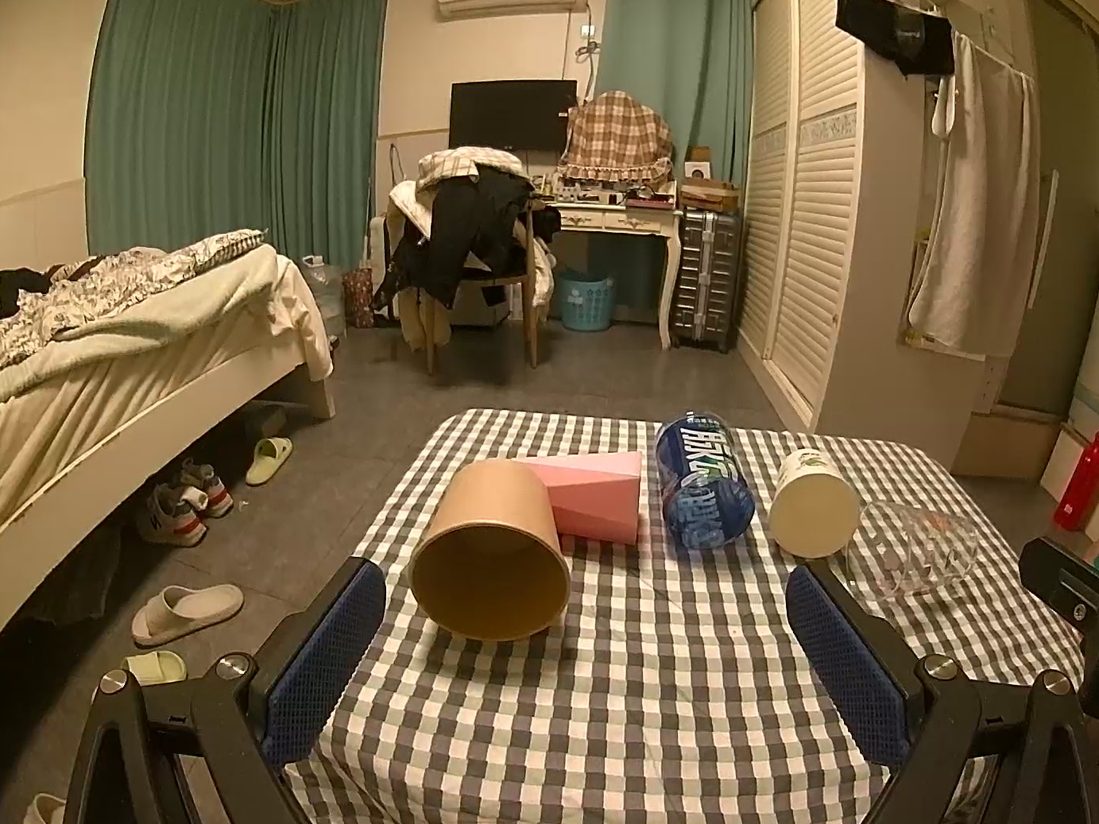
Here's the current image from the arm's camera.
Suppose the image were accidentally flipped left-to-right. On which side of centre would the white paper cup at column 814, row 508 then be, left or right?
left
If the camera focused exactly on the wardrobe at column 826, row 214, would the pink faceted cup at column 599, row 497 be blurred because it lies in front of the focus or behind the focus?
in front of the focus
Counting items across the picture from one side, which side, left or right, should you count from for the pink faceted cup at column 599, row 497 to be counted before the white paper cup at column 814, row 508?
left
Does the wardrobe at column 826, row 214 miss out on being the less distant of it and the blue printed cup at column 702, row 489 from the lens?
yes
